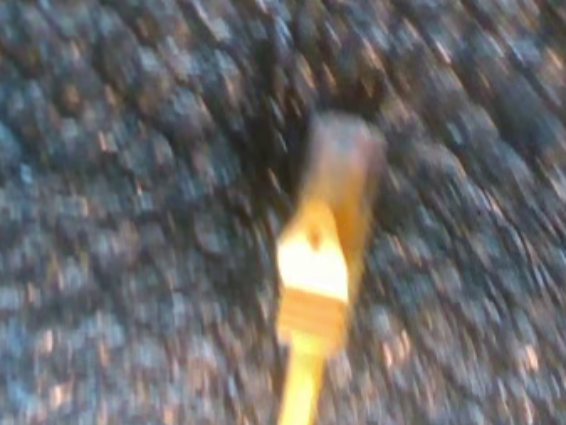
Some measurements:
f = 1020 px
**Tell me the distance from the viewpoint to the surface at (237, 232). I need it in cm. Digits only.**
17.7

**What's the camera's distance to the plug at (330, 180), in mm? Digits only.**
171

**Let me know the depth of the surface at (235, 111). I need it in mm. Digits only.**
168

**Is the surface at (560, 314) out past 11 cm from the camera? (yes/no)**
Yes.

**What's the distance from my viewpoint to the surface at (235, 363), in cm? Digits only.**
18.6

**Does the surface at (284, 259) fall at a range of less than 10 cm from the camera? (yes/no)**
No.

